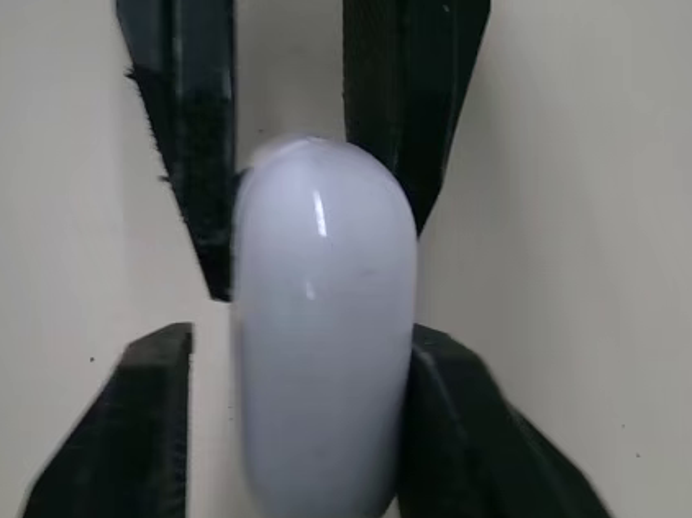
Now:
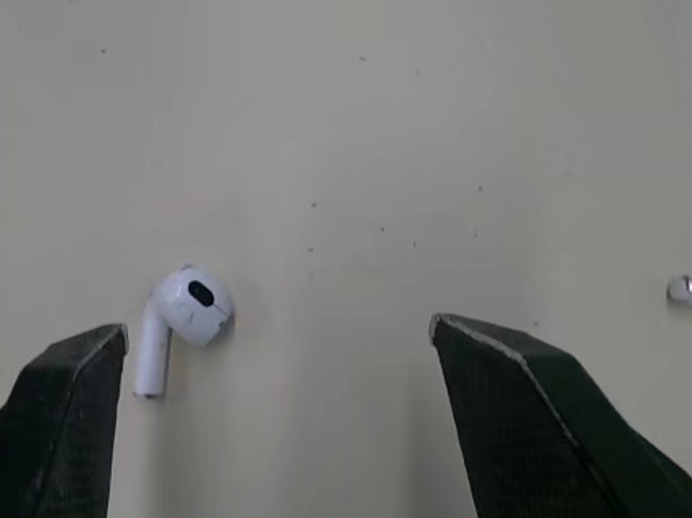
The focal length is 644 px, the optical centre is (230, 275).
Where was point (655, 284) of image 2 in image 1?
out of view
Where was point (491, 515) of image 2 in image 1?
on the gripper
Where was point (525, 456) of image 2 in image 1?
on the gripper
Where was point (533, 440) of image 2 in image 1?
on the gripper
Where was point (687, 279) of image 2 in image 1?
out of view
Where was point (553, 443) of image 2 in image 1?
on the gripper
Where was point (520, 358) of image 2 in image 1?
on the gripper
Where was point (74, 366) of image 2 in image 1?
on the gripper
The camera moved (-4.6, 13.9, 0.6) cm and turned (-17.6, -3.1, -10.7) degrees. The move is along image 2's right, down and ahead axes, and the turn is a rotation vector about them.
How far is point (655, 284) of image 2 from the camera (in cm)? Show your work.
Same point in image 1: out of view, so can't triangulate
Estimated depth ≈ 13.6 cm
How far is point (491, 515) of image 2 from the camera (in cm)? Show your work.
Same point in image 1: it moves with the camera, so can't triangulate
Estimated depth ≈ 8.4 cm
